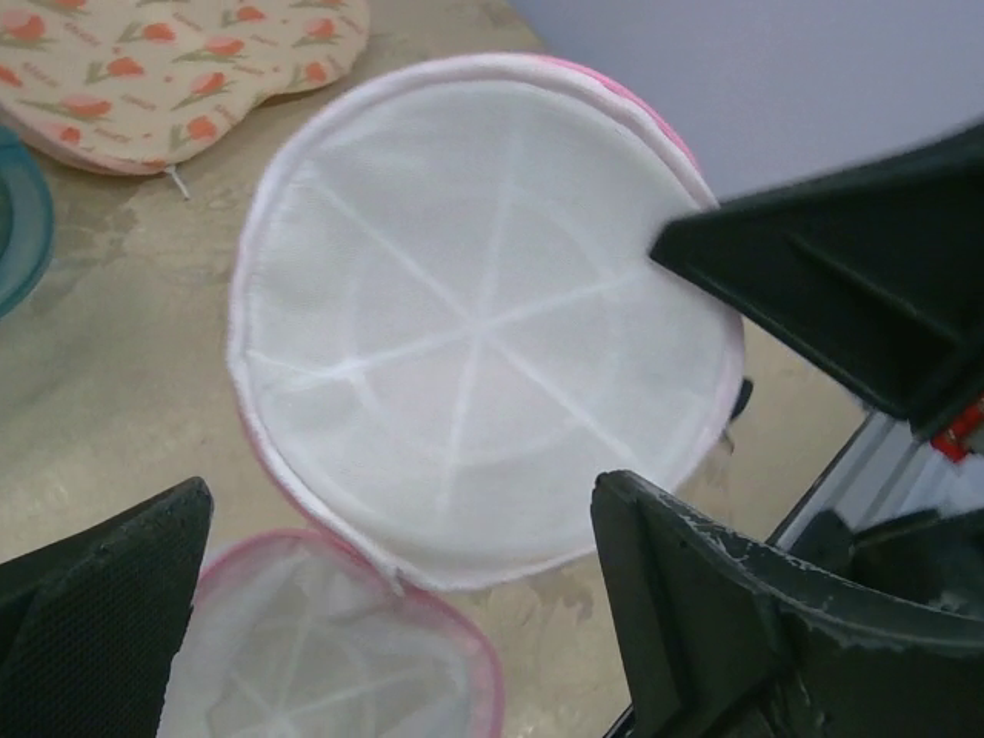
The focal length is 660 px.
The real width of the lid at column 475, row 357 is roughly 5.2 in.
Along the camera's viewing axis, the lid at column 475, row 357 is 8.5 in out.
